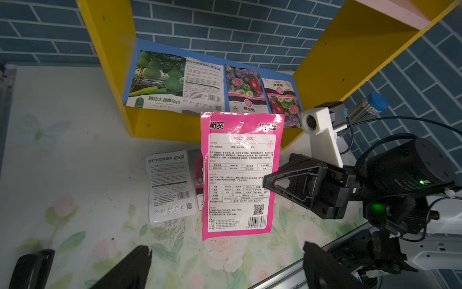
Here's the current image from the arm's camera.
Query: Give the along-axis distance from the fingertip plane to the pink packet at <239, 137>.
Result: 139 millimeters.
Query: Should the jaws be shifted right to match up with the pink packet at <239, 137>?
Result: Yes.
